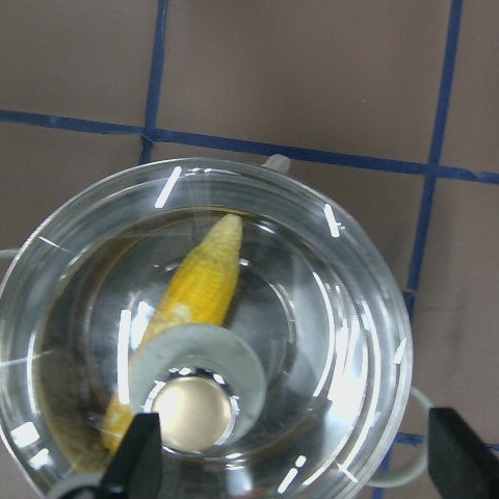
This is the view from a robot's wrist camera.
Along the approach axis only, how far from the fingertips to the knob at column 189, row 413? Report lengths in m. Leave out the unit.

0.054

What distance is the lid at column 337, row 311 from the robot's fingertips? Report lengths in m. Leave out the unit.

0.180

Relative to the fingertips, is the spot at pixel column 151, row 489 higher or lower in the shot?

lower

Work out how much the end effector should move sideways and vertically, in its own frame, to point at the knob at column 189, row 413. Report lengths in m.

0.042 left; 0.021 down

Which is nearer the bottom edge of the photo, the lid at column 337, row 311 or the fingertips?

the fingertips

